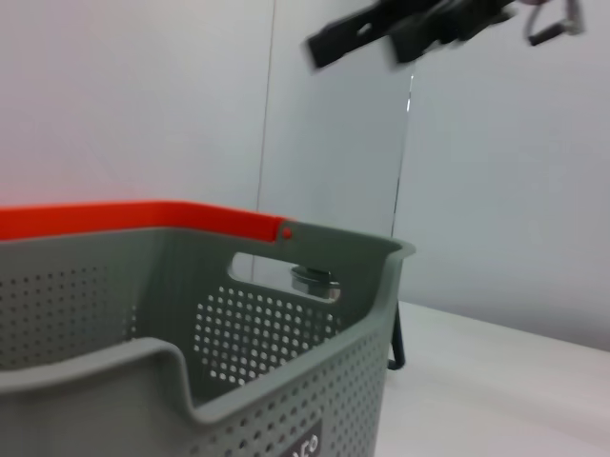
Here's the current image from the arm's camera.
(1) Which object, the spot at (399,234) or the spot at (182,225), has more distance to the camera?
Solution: spot at (399,234)
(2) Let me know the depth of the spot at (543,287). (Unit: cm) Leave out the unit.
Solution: 91.5
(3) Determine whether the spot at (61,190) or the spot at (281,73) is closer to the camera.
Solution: spot at (61,190)
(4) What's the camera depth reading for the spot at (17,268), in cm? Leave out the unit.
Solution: 42.2
